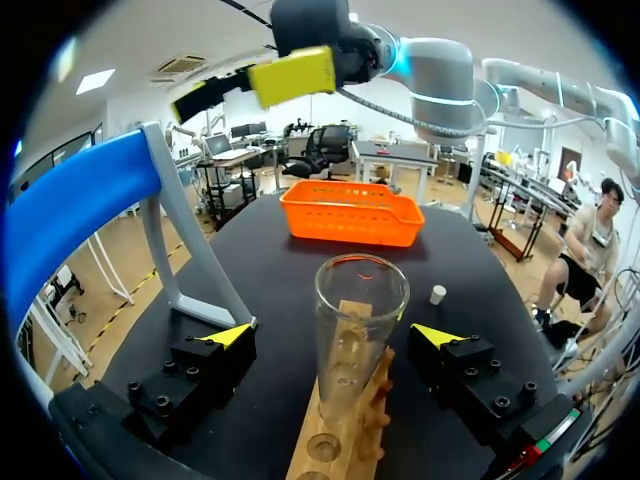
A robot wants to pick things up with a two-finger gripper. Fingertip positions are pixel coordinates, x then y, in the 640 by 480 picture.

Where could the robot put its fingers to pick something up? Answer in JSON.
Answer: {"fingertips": [[424, 293], [446, 304]]}

